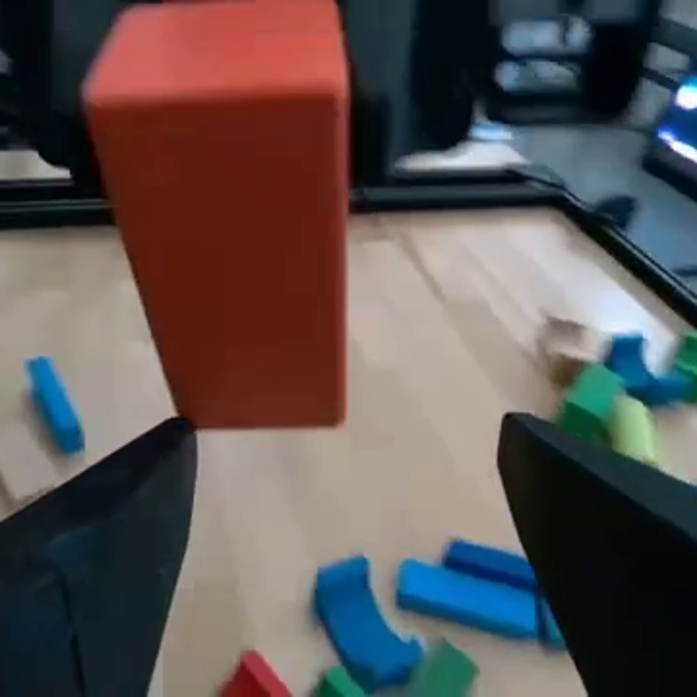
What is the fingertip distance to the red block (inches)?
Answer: The red block is 2.0 inches away.
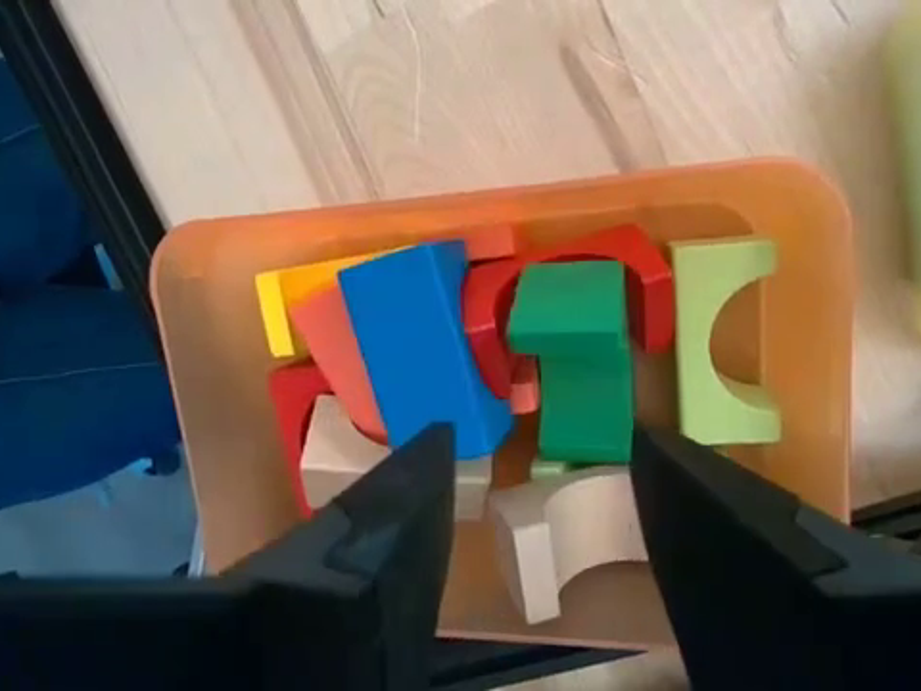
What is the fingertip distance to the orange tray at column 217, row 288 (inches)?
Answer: The orange tray at column 217, row 288 is 5.3 inches away.
